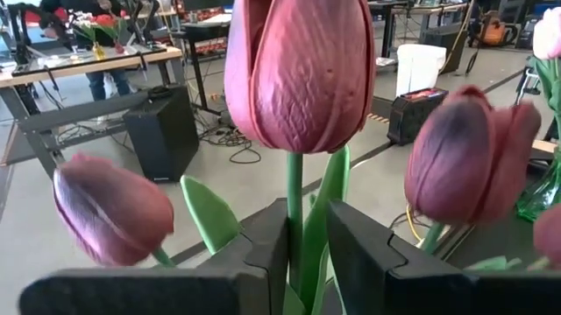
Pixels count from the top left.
What left/right and up/down correction puts the magenta tulip near (300, 70) dead ahead of the jaws? Reply in plain English.
=> For a straight-on approach to the magenta tulip near (300, 70), shift the end effector 1 centimetre left and 5 centimetres up.
